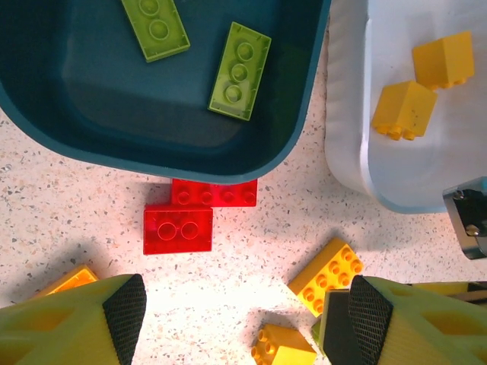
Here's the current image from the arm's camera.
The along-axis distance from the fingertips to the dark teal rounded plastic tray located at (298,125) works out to 107 millimetres.
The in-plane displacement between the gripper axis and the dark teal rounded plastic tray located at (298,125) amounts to 30 millimetres to the right and 22 millimetres up.
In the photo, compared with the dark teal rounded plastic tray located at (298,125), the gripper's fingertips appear lower.
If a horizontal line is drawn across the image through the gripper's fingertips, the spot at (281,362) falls below it.
